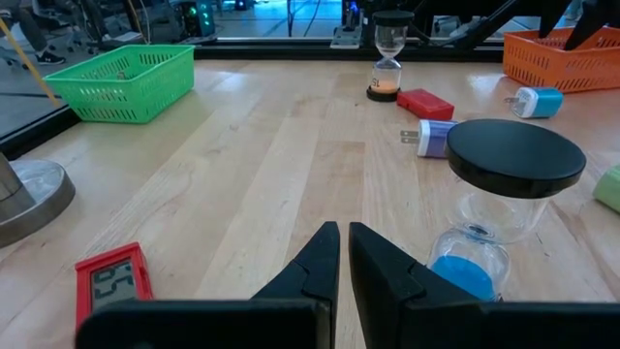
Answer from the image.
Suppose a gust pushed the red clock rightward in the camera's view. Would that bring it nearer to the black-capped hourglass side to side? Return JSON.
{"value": "yes"}
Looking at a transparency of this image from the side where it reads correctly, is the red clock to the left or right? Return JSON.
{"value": "left"}
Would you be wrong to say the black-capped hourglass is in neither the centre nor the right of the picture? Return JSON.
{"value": "yes"}
